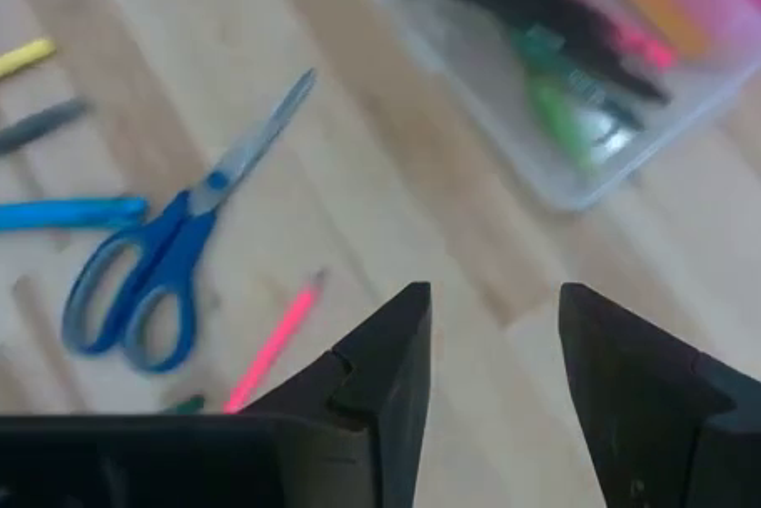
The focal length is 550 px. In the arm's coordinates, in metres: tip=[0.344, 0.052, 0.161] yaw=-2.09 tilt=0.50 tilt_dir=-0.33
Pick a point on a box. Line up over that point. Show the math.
Box: at (578, 92)
Spot straight below the gripper: (502, 291)
Error right in the picture ≈ 0.040 m
Error up in the picture ≈ 0.103 m
Picture right, in the arm's axes = (cos(yaw), sin(yaw)) = (cos(-2.09), sin(-2.09)) = (-0.496, -0.868)
Picture up, in the arm's axes = (-sin(yaw), cos(yaw)) = (0.868, -0.496)
Move = error right · picture right + error up · picture up = 0.040 · (-0.496, -0.868) + 0.103 · (0.868, -0.496) = (0.070, -0.086) m
Target = tip + move = (0.344, 0.052) + (0.070, -0.086) = (0.414, -0.034) m
Length of the move = √(0.070² + (-0.086)²) = 0.111 m
Lined up to begin with (within 0.02 m)? 0.111 ≥ 0.02, so no
